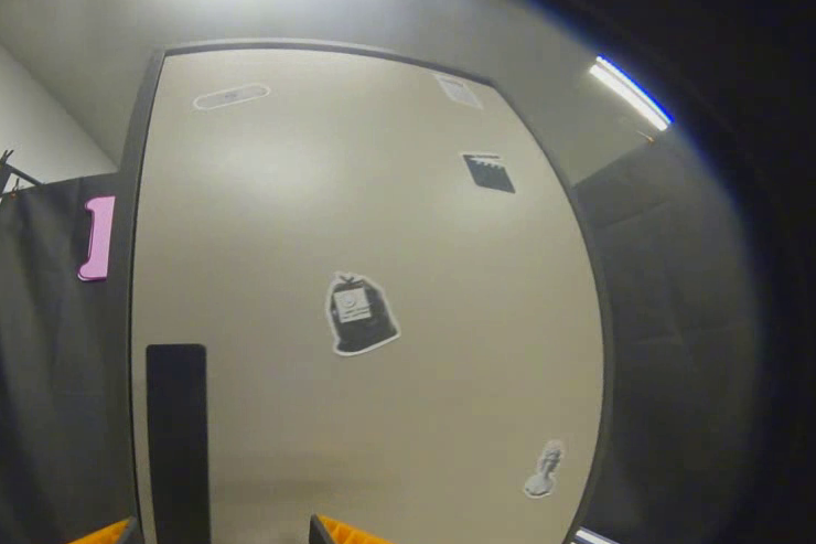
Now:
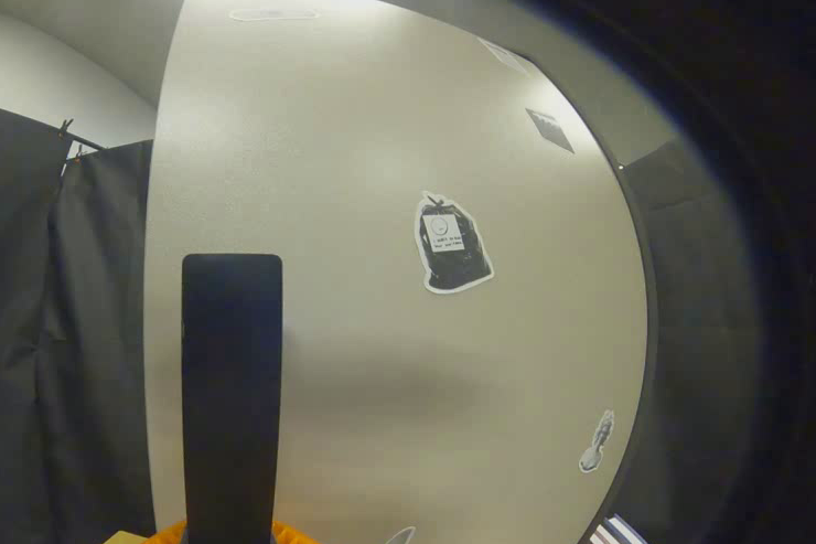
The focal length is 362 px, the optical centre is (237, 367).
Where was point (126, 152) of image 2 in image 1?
[62, 189]
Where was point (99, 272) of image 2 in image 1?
[27, 315]
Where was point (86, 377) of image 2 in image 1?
[14, 425]
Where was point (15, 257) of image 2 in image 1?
out of view
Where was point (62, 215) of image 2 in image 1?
out of view
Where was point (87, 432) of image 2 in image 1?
[18, 481]
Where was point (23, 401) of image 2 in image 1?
out of view
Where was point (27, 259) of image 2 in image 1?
out of view
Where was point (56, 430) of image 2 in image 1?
out of view
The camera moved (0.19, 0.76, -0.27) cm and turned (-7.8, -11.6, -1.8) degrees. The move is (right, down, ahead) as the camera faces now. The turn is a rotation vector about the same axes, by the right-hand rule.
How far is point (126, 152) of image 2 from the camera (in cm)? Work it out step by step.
Match in image 1: (62, 189)
Lens distortion: too large to triangulate
Depth ≈ 104.7 cm
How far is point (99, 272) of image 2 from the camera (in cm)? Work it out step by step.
Match in image 1: (27, 315)
Lens distortion: too large to triangulate
Depth ≈ 95.2 cm
